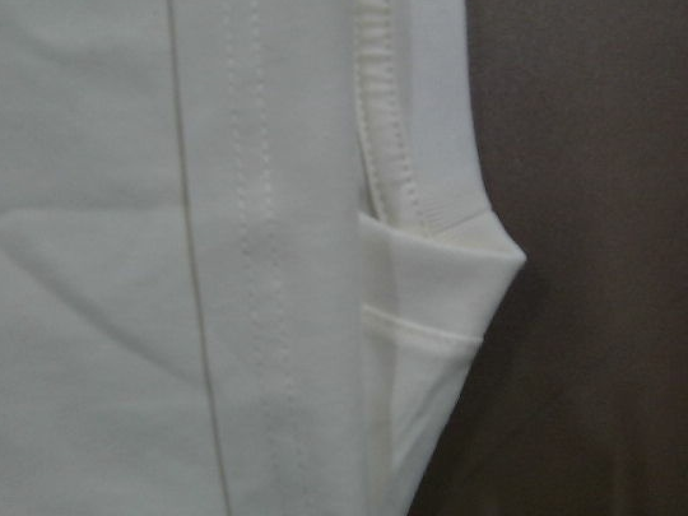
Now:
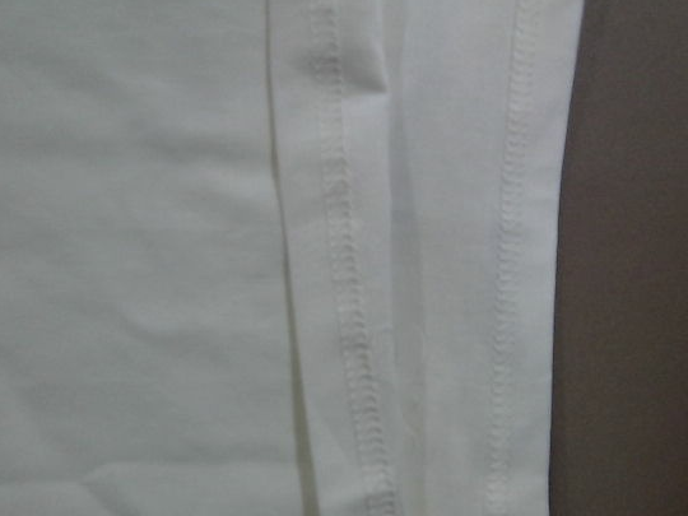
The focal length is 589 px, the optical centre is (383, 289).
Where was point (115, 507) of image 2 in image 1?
[22, 259]
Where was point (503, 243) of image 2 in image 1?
out of view
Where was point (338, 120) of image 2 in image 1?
out of view
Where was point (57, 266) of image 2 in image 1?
out of view
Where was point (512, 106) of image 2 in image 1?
out of view
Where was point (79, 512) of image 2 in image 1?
out of view
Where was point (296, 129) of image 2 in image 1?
out of view
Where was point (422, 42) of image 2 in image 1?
out of view
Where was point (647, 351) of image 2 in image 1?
[653, 84]
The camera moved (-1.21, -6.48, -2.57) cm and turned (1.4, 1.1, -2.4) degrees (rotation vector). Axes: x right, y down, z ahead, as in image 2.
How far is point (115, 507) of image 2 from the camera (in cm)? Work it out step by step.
In image 1: (22, 259)
Lens distortion: small
Without the rotation = (22, 259) rotated by (-1.4, -1.1, 2.4) degrees = (8, 258)
Shift in y = 258 - 507 = -249 px
Pixels from centre = 258 - 289 = -31 px
Depth = (focal length × move down - pixels from centre × move ahead) / shift = (589 × (-6.48) - (-31) × (-2.57)) / (-249) = (-3816.72 - 79.67) / (-249) = -3896.39 / (-249) = 15.6 cm
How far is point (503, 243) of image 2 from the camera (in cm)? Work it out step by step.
In image 1: out of view, so can't triangulate
Estimated depth ≈ 17.0 cm
